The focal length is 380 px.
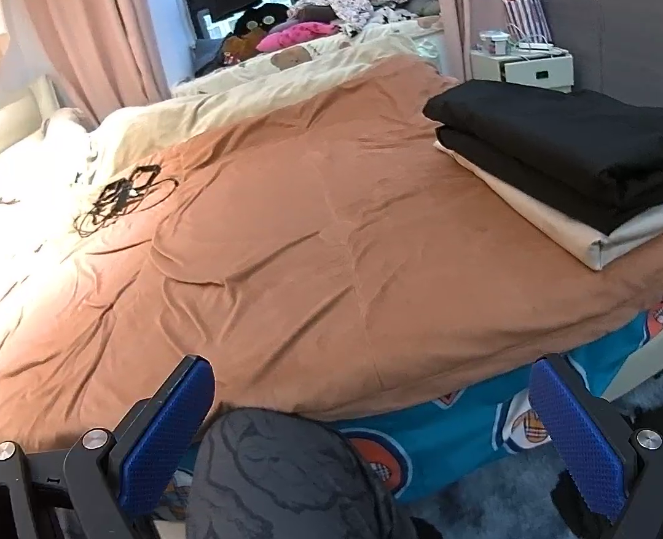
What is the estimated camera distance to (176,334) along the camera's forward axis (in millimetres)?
461

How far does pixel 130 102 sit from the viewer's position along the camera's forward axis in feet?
5.034

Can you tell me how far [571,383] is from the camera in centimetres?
8.3

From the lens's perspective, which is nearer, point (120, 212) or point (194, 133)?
point (120, 212)

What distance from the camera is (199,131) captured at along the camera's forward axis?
46.64 inches

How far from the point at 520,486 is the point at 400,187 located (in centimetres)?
57.4

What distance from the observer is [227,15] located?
173.2cm

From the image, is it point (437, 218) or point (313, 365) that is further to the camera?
point (437, 218)

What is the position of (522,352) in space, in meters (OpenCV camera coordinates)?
(0.195, 0.089, 0.347)

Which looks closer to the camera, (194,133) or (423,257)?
(423,257)

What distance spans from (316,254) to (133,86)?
5.190 ft

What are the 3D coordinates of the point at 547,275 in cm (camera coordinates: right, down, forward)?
(23.7, 1.0, 36.8)

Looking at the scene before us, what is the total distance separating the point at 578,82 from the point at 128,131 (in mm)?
1924

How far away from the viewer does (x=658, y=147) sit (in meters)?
0.277

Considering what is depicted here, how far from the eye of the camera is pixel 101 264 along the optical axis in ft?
2.368

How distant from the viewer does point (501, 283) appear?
1.253ft

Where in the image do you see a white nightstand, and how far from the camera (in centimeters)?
(525, 63), 125.4 centimeters

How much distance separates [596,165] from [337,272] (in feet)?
1.060
